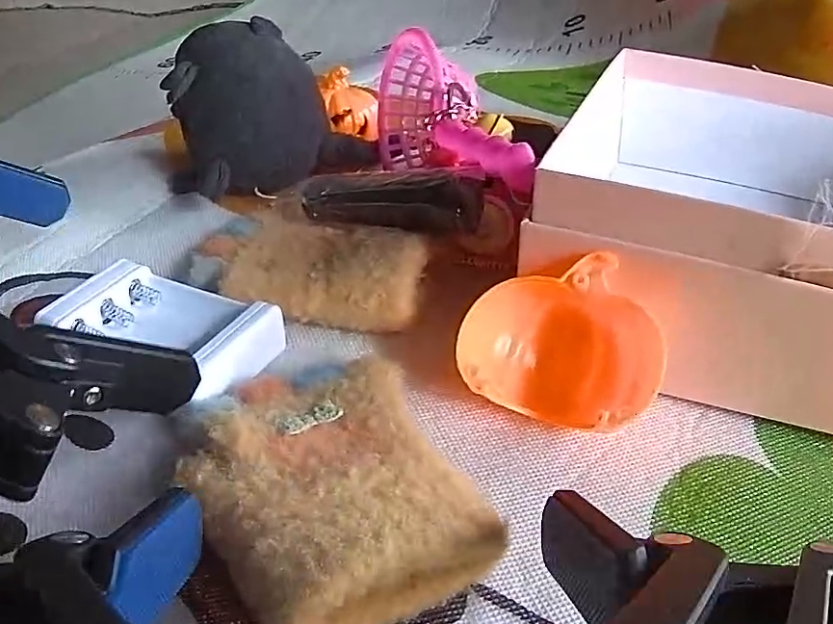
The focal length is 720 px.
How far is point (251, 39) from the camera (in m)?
0.31
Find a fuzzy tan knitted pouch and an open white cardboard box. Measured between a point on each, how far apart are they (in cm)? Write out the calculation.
Fuzzy tan knitted pouch: pixel (340, 519), depth ≈ 14.0 cm
Open white cardboard box: pixel (811, 249), depth ≈ 17.2 cm
Gap in the image plane ≈ 14.2 cm
Depth gap = 17.2 − 14.0 = 3.2 cm
Straight-line distance = √(gap in the image plane² + depth gap²) = √(14.2² + 3.2²) = 14.6 cm
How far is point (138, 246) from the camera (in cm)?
30.7
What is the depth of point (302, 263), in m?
0.26
